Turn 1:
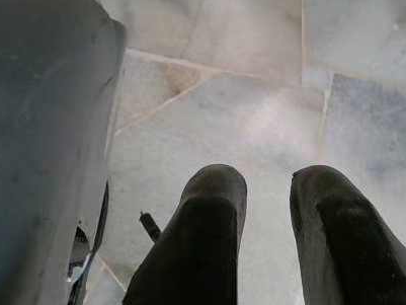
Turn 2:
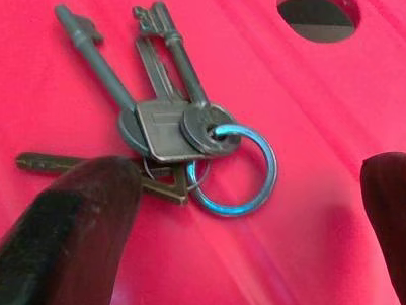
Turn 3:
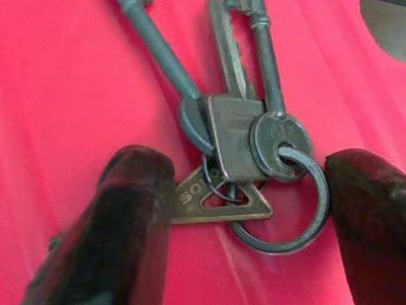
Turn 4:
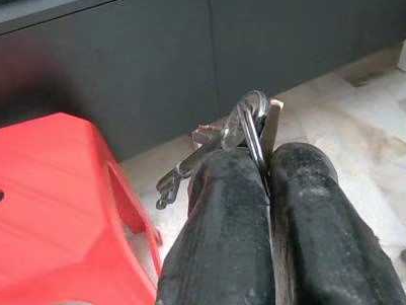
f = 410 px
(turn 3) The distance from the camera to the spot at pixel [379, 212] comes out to 6.9 centimetres.
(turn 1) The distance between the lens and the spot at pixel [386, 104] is 53.7 centimetres.
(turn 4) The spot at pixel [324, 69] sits 89.4 centimetres from the camera.
